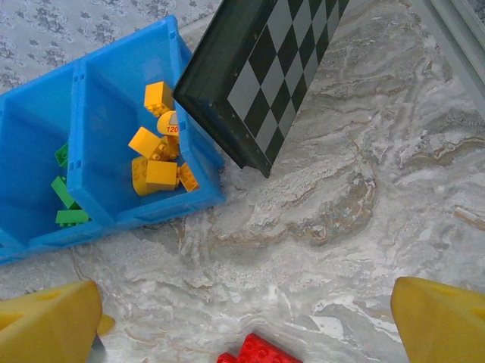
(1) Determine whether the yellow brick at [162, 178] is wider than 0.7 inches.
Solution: Yes.
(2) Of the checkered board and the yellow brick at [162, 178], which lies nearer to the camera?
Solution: The checkered board.
